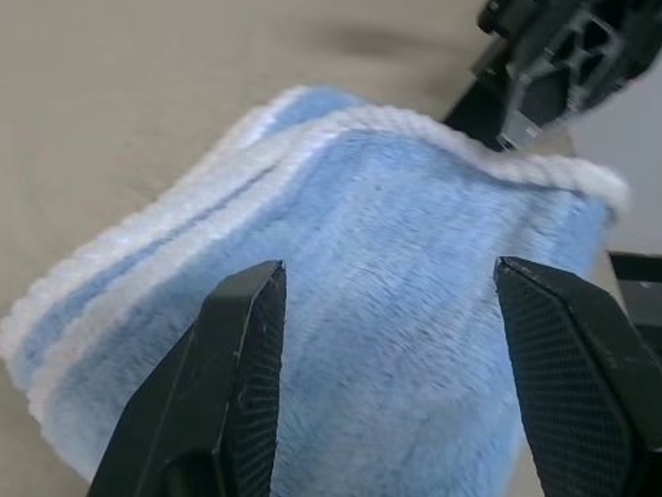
Operator: Locate the towel and estimate the distance from the camera (centimeters). Answer "unknown" if you can't see it.
Robot: (353, 360), 15.2cm
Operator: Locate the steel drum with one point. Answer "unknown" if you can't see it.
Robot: unknown
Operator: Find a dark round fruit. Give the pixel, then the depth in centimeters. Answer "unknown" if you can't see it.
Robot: unknown
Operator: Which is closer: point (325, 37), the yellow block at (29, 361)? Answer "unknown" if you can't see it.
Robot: unknown
Operator: Could you work out the distance between point (579, 98) and point (146, 171)? Give it in centimeters.
Robot: Approximately 16.0cm
